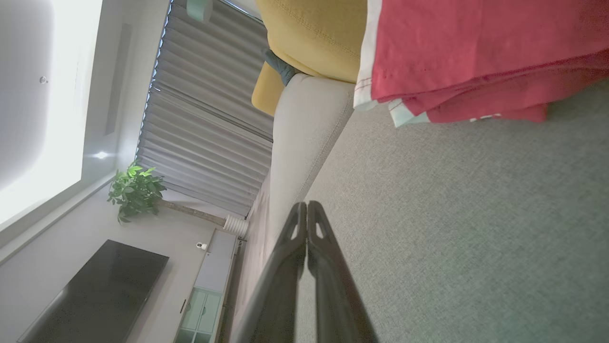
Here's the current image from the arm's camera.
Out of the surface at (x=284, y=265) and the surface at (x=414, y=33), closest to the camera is the surface at (x=284, y=265).
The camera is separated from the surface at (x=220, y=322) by 228.6 cm.
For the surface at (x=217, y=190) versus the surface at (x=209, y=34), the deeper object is the surface at (x=217, y=190).
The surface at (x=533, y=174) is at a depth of 12.8 cm.
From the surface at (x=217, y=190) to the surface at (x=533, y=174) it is 450.4 cm.
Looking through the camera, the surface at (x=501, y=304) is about 12.3 cm away.
